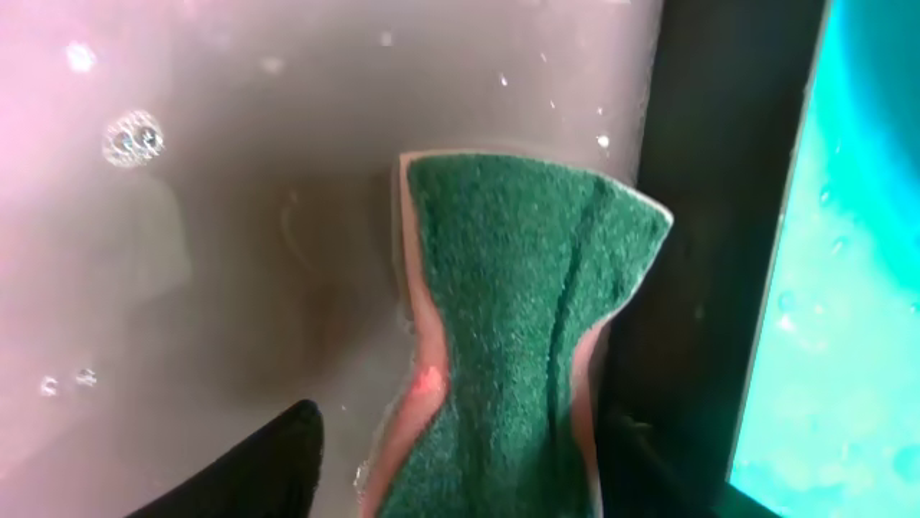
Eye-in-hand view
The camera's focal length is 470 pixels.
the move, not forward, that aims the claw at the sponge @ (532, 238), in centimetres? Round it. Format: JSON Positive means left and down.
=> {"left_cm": -1, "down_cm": -4}
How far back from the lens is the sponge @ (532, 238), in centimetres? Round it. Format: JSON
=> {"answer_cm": 7}
